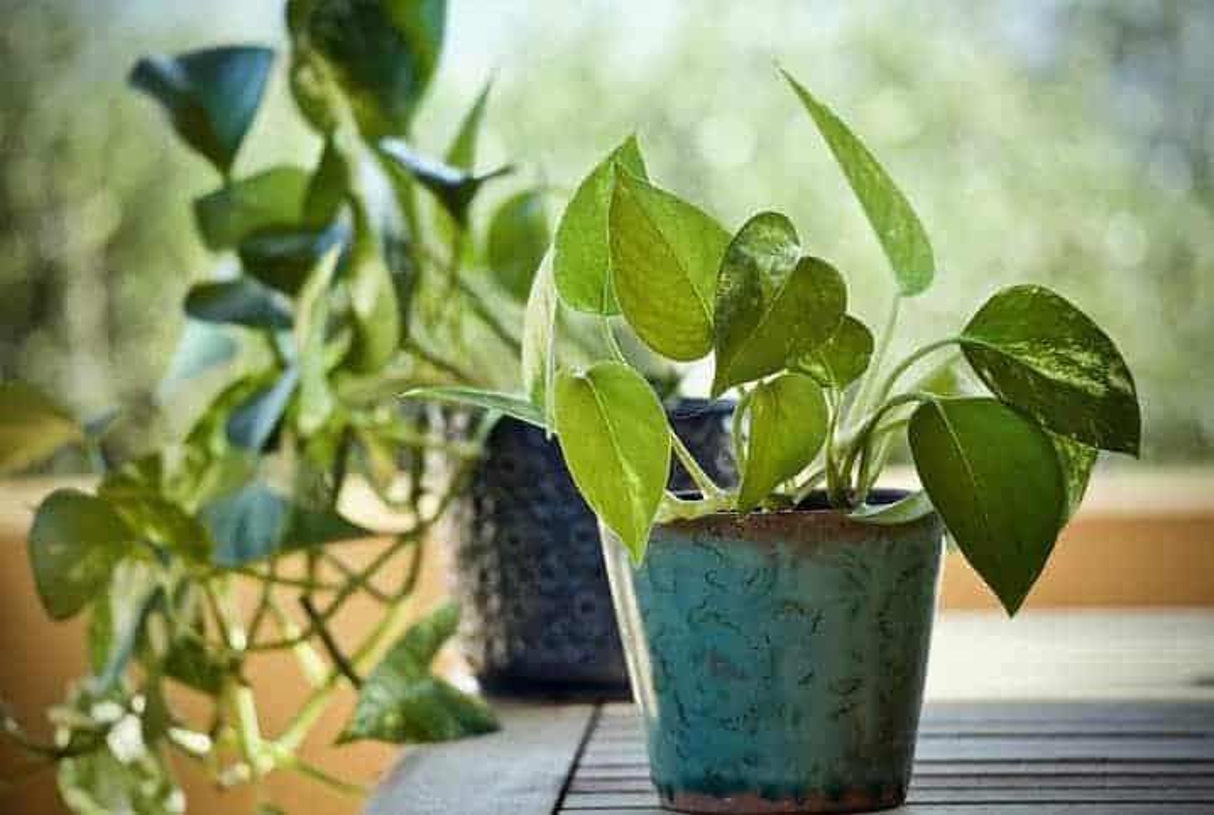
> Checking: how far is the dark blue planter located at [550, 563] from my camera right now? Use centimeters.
141.0 cm
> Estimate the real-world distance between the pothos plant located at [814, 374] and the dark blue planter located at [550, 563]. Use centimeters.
39.1 cm
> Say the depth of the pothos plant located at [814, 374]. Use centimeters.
104.2 cm
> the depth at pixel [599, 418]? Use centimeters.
100.9 cm
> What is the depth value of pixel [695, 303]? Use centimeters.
101.1 cm
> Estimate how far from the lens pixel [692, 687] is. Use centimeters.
106.8 cm
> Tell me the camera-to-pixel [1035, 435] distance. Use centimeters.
102.0 cm
